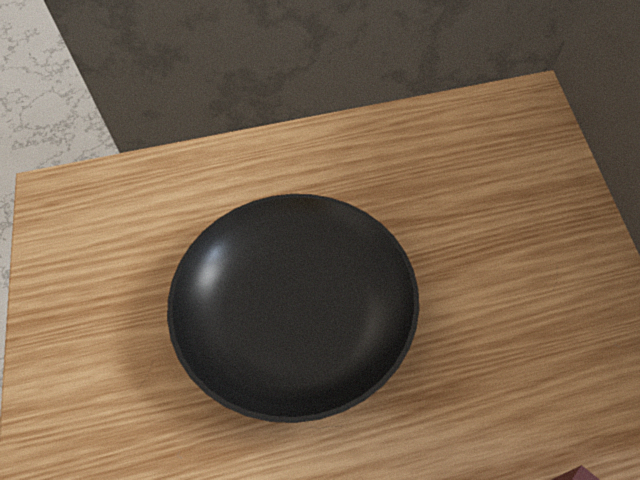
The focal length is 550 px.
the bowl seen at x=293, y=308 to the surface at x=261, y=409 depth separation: 4.9 centimetres
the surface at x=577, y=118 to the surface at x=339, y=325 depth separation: 8.6 centimetres
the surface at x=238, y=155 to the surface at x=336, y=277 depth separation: 5.9 centimetres
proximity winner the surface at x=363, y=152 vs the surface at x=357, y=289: the surface at x=357, y=289
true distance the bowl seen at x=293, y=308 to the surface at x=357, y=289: 4.1 centimetres
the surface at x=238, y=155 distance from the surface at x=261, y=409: 19.3 centimetres
